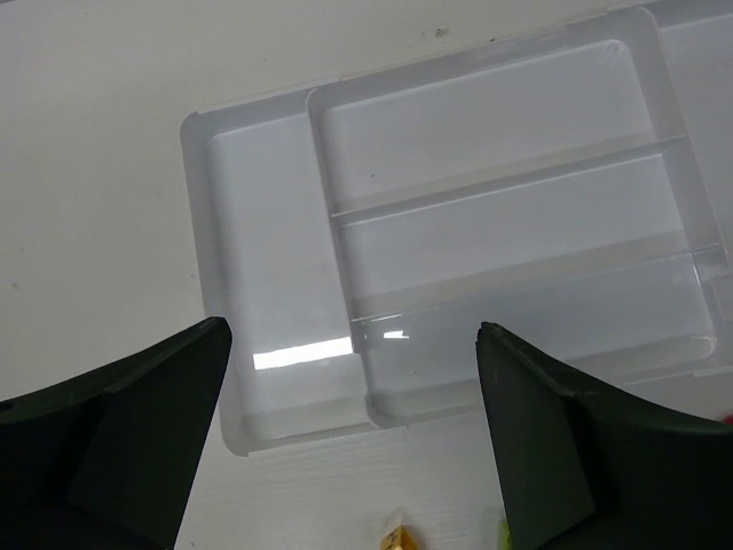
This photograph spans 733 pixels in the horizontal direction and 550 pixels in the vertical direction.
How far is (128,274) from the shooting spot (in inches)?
15.35

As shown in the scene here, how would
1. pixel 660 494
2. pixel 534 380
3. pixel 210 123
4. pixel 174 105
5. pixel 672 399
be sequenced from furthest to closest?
pixel 174 105 > pixel 210 123 > pixel 672 399 > pixel 534 380 > pixel 660 494

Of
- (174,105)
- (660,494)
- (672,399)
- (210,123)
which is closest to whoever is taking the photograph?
(660,494)

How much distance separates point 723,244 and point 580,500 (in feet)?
1.157

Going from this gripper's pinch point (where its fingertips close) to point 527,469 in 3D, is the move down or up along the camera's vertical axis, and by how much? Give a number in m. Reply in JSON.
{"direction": "down", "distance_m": 0.026}

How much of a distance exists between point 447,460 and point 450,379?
6.1 cm

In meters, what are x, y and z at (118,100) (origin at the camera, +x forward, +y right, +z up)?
(0.409, -0.228, 0.164)

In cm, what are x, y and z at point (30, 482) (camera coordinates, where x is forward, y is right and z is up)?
(6.4, -4.8, -2.9)

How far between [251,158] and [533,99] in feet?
0.783

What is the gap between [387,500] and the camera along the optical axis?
0.346 metres

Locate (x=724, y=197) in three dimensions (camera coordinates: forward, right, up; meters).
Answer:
(0.337, 0.271, 0.062)

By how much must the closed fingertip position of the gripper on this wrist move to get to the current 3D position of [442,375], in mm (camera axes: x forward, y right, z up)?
(198, 65, -57)

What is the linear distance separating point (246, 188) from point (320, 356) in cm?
15.6

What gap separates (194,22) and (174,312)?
0.265m

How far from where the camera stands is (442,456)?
34.4 centimetres

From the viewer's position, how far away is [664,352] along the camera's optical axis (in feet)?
1.082

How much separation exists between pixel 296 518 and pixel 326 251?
8.40 inches

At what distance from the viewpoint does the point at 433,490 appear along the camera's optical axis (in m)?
0.342

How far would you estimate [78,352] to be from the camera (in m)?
0.389

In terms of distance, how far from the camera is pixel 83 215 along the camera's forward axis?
401 millimetres

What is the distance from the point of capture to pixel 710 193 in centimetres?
33.9

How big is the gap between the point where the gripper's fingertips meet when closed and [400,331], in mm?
209

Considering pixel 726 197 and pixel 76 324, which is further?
pixel 76 324

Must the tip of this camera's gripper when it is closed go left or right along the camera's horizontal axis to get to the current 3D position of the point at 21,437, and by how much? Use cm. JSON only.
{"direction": "left", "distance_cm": 4.2}

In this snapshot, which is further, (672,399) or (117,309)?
(117,309)

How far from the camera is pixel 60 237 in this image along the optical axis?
402 millimetres

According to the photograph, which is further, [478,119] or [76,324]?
[76,324]
